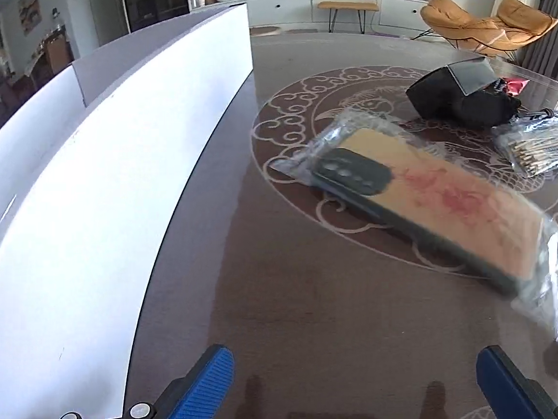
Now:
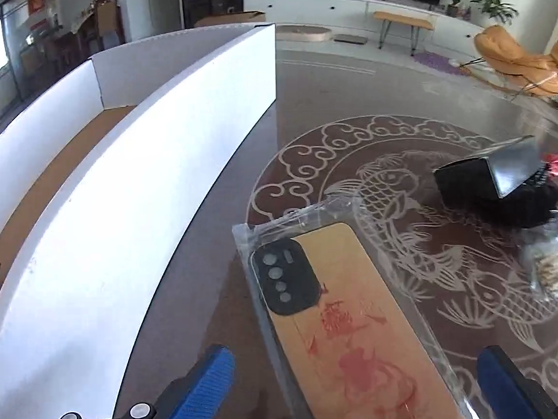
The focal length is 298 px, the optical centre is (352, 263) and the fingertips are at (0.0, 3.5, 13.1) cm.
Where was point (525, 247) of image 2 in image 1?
[498, 138]
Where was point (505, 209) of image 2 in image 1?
[473, 111]
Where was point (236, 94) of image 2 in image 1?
[217, 62]
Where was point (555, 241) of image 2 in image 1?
[524, 132]
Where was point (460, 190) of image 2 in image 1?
[431, 100]
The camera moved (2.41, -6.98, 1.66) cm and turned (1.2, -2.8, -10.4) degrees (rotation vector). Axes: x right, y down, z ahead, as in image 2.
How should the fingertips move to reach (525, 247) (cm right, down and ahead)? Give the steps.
Same point in image 1: (498, 138)
Lens distortion: too large to triangulate
Depth ≈ 21.7 cm
Right of the camera ≈ 14.4 cm
Down from the camera ≈ -1.3 cm
Offset = (right, down, depth) − fingertips = (14.4, -1.3, 21.7) − (0.0, 3.5, 13.1) = (14.4, -4.8, 8.6) cm
Between the fingers? no
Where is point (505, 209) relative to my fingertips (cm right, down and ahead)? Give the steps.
Same point in image 1: (473, 111)
Lens distortion: too large to triangulate
Depth ≈ 22.0 cm
Right of the camera ≈ 12.6 cm
Down from the camera ≈ -4.5 cm
Offset = (right, down, depth) − fingertips = (12.6, -4.5, 22.0) − (0.0, 3.5, 13.1) = (12.6, -8.0, 8.9) cm
Between the fingers? no
